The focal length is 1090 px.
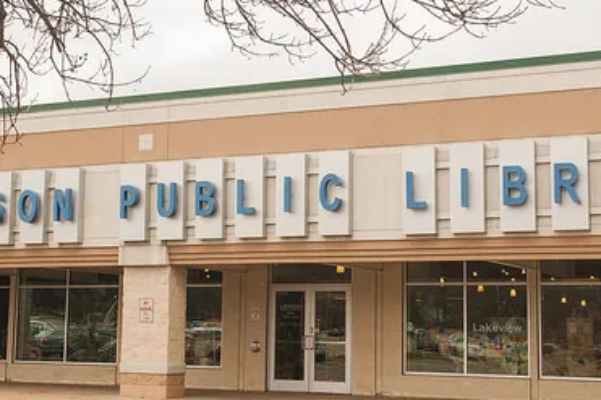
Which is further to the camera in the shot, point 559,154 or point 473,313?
point 473,313

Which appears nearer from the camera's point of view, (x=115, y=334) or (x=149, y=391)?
(x=149, y=391)

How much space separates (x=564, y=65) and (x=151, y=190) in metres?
8.88

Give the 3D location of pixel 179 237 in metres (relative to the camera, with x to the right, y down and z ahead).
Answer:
(-2.49, 0.76, 22.38)

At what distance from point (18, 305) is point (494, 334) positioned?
41.1 ft

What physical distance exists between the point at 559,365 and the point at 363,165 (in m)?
5.62

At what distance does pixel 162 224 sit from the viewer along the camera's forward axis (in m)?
22.6

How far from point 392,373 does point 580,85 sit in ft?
24.3

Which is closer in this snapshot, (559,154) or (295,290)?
(559,154)

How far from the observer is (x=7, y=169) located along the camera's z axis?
24.7m

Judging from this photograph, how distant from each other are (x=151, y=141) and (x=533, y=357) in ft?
29.8

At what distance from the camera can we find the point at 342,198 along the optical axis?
2086cm

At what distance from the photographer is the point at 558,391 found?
71.1 ft

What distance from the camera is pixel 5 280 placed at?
2842 cm

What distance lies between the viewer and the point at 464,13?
813 centimetres

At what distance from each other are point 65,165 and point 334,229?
268 inches

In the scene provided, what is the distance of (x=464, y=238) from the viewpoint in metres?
19.8

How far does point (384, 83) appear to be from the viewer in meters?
21.1

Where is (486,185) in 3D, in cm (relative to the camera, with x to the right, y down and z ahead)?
(337, -26, 1977)

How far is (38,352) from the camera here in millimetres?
27666

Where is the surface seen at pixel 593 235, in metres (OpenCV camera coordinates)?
(5.07, 0.62, 18.93)
